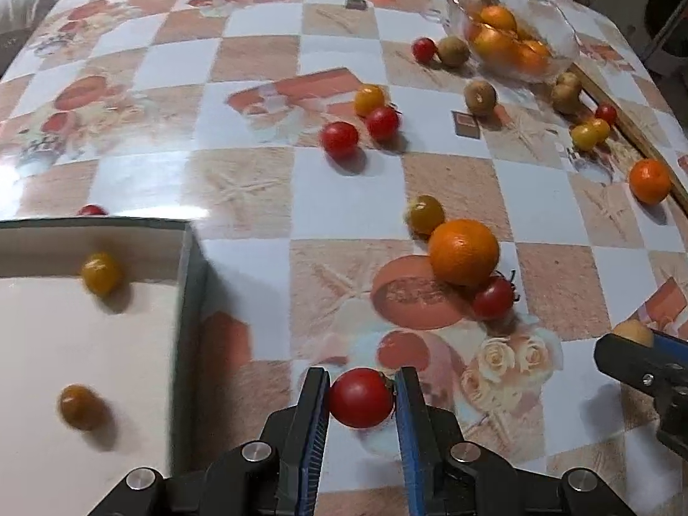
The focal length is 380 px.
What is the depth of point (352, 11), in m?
0.290
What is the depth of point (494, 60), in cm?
26.6
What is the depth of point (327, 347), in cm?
18.2
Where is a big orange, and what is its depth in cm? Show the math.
Pixel: (463, 252)
Edges: (463, 219), (463, 285)
Apparent span = 285 − 219 = 66 px
Real span ≈ 3.3 cm
Depth = focal length × real span / apparent span = 380 × 3.3 / 66 = 19.0 cm
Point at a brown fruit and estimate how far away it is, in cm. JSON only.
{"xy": [481, 94], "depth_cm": 23.8}
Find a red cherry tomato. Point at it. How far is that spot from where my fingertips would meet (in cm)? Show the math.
Where the fingertips would meet: at (361, 379), depth ≈ 13.1 cm
Red cherry tomato: at (360, 400), depth ≈ 11.1 cm
Ahead = object depth − fingertip depth = 11.1 − 13.1 = -2.0 cm
Right of the fingertips ≈ 0.0 cm
Down from the fingertips ≈ 0.1 cm
Straight-line distance = √(ahead² + right² + down²) = √((-2.0)² + 0.0² + 0.1²) = 2.0 cm
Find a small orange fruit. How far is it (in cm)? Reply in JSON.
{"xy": [650, 181], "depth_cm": 23.7}
